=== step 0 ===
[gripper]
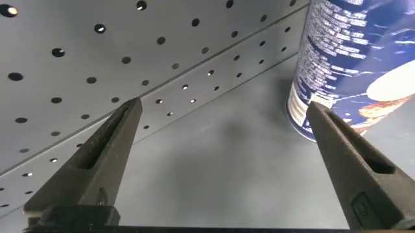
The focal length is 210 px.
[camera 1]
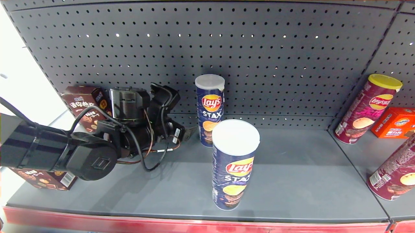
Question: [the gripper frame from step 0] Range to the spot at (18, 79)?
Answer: Maybe 110 mm.

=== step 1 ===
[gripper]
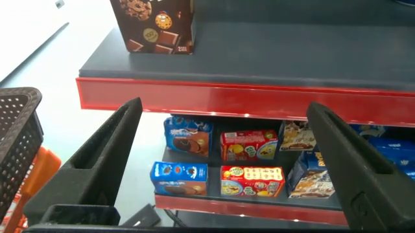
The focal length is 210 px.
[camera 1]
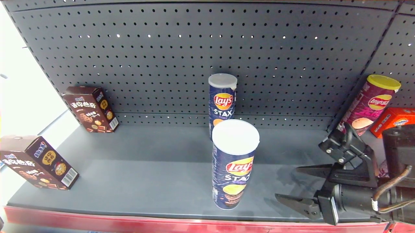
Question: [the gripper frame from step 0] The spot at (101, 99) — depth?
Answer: The depth is 146 mm.

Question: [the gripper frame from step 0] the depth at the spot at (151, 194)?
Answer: It's 180 mm away.

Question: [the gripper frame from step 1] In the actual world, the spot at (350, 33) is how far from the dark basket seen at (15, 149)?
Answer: Estimated: 489 mm.

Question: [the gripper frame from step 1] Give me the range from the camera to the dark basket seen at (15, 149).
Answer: Estimated at 279 mm.

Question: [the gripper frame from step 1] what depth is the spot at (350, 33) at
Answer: I'd say 302 mm.

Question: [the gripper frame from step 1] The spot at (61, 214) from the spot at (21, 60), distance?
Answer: Best guess: 2320 mm.

